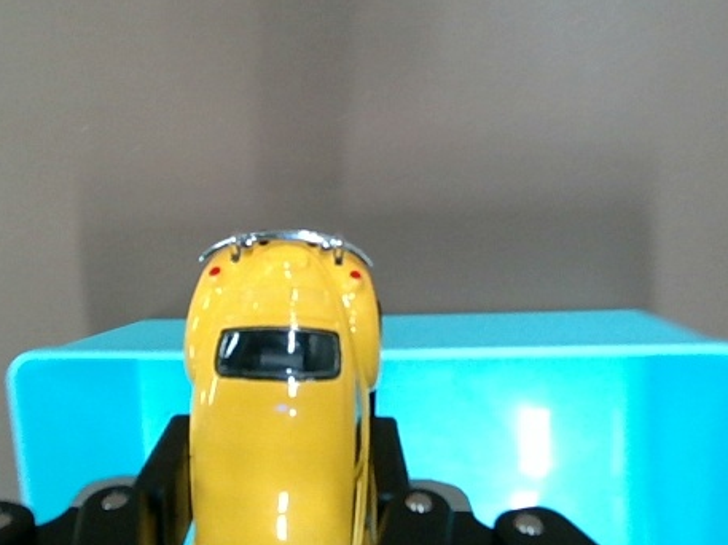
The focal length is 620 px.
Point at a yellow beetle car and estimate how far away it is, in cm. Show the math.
Position in the image: (282, 325)
Edges: (191, 419), (368, 419)
Apparent size = 368 - 191 = 177 px
True size ≈ 4.1 cm
Depth = focal length * true size / apparent size = 620 * 4.1 / 177 = 14.4 cm
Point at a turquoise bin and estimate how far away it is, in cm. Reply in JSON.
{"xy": [622, 421], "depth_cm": 32.8}
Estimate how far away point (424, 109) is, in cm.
33.8
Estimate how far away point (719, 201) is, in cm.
31.8
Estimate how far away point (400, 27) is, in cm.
33.5
